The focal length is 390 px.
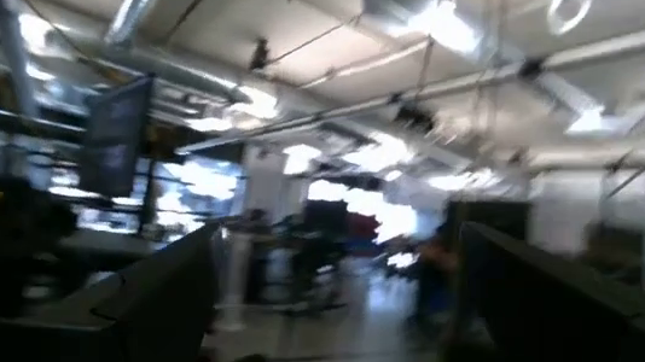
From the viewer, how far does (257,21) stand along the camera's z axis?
11.514ft

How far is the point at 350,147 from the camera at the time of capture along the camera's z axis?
507.7 cm

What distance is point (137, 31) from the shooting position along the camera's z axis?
12.503 feet

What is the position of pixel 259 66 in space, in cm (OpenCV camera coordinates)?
(-70.3, -126.2, 428.8)

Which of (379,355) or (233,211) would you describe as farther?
(233,211)

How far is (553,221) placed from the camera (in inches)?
182.64

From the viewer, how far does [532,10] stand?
2.784 meters

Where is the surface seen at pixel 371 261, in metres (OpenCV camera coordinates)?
(0.582, 0.960, 4.775)

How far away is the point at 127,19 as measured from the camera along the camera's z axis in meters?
3.354

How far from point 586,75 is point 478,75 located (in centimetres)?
88.4

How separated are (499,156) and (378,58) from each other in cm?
229.0

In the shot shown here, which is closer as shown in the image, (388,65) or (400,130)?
(388,65)

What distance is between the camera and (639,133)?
4.034 metres

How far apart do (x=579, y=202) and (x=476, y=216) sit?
96.40 inches

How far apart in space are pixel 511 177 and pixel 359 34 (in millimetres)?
2848

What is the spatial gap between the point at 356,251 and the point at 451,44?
2717mm

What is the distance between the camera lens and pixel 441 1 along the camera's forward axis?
99.75 inches

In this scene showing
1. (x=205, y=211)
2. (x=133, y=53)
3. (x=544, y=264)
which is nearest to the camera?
(x=544, y=264)

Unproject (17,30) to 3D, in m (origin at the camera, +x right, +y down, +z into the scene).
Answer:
(-2.891, -1.425, 3.548)

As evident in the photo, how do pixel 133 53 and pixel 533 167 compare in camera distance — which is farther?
pixel 533 167

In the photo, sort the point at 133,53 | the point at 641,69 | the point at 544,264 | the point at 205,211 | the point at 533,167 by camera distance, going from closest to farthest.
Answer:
the point at 544,264, the point at 641,69, the point at 133,53, the point at 205,211, the point at 533,167

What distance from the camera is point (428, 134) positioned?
5.048 meters

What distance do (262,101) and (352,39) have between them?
144.3cm
